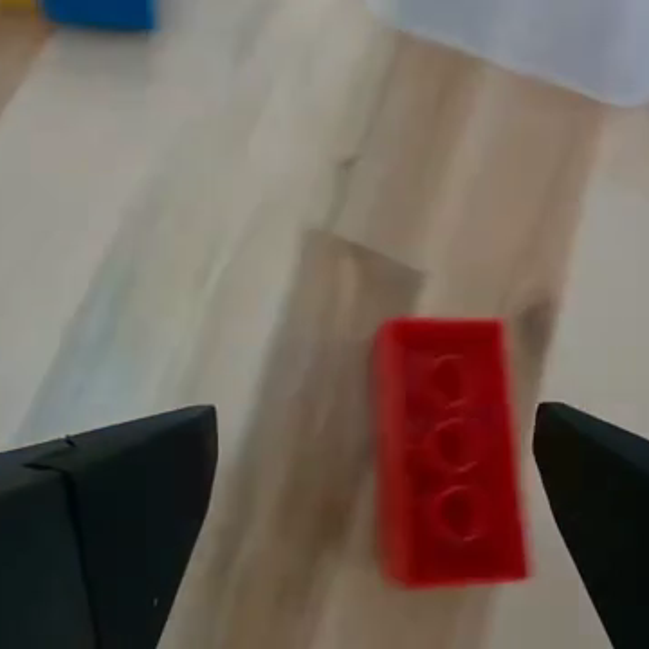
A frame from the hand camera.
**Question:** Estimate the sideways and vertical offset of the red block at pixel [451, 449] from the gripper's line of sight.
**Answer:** Just 2.2 centimetres to the right and 2.4 centimetres down.

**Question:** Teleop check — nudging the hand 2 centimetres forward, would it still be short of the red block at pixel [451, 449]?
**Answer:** Yes.

